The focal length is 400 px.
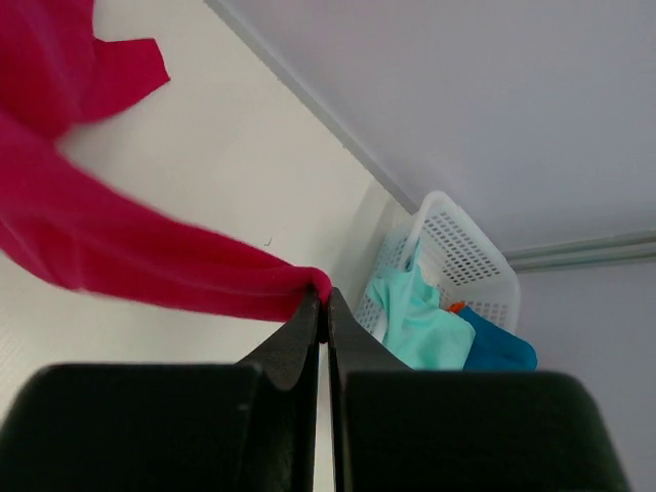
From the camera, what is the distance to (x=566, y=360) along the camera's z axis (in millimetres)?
540

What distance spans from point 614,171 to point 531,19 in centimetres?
22.3

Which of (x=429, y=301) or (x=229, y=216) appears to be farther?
(x=429, y=301)

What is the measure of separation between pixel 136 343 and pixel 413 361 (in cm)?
32.5

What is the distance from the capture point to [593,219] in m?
0.562

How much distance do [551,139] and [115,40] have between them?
1.672 feet

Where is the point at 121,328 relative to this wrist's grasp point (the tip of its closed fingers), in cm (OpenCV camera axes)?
(-19.6, 6.1, 23.2)

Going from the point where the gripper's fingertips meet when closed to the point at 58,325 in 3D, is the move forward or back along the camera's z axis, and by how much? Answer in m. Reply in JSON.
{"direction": "forward", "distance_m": 0.202}

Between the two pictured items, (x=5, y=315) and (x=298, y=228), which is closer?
(x=5, y=315)

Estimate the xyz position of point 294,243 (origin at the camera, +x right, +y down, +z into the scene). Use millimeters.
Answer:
(-45, -3, 515)

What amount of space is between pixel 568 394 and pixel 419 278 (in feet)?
1.918

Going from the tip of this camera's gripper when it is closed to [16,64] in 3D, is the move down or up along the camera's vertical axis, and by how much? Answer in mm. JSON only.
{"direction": "up", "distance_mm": 169}

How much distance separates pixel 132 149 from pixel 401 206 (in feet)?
1.314

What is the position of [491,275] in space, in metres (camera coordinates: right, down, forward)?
(0.261, 0.048, 0.645)

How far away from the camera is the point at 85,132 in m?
0.387

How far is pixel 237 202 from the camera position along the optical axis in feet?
1.560

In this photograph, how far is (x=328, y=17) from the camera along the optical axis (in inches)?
18.67

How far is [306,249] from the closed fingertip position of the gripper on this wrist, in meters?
0.378

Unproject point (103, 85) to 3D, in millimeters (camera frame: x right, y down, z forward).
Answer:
(-225, -159, 395)

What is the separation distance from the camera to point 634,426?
445 mm

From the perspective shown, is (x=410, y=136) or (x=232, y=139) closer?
(x=232, y=139)

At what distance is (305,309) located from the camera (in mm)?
118

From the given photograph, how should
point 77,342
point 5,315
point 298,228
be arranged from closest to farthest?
point 5,315, point 77,342, point 298,228

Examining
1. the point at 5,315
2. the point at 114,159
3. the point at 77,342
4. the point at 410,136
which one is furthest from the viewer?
the point at 410,136

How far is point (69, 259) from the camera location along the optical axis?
0.876 ft

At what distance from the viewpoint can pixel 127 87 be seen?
414 millimetres

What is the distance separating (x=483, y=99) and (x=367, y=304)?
291 mm
